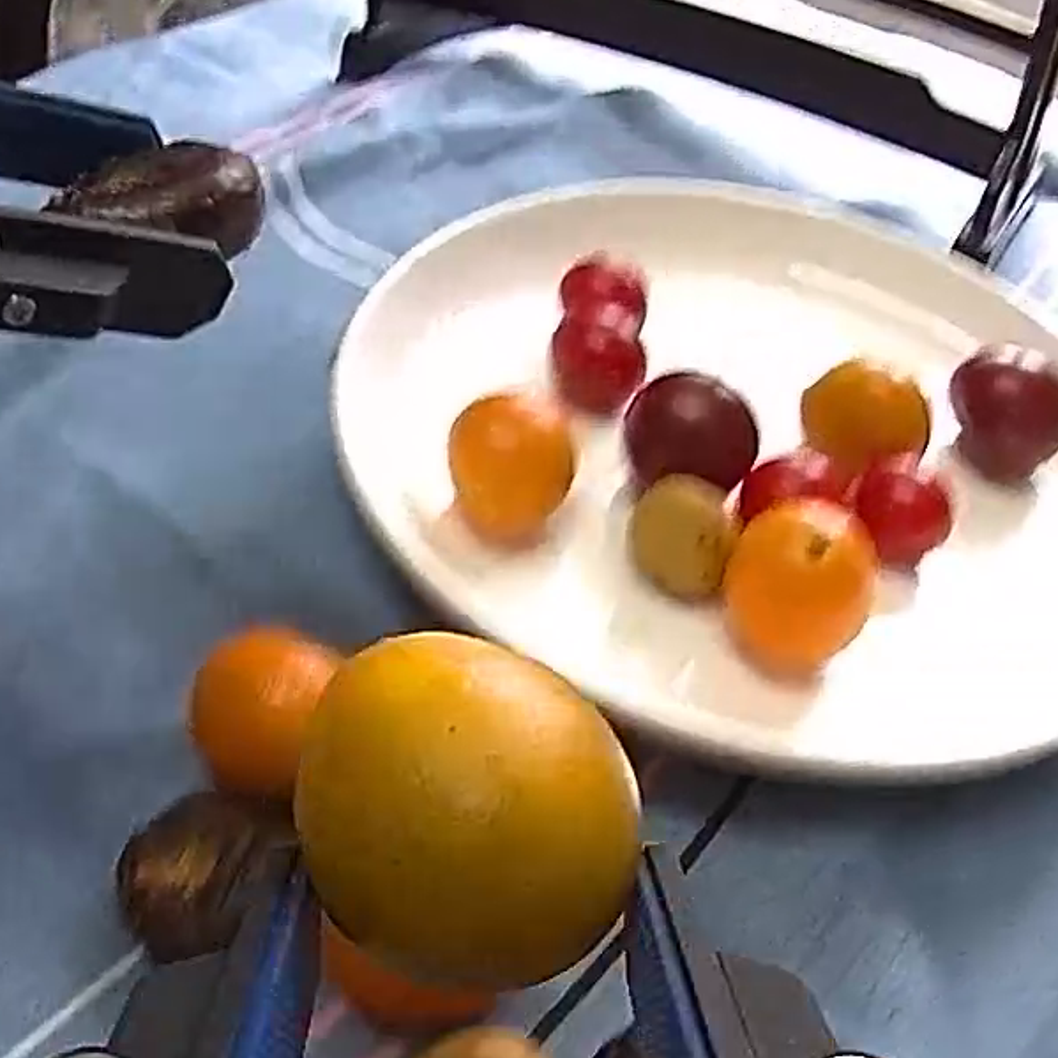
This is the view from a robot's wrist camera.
Question: If the dark fruit at <166, 186> were knocked straight sideways toward the farther of the photo's left and right edges, which edge would it head for, right or left?
1: left
2: right
Answer: 2

Question: Right or left: which direction should I push the dark fruit at <166, 186> to close its gap with the photo's centre line?
1: right
2: left
Answer: 1

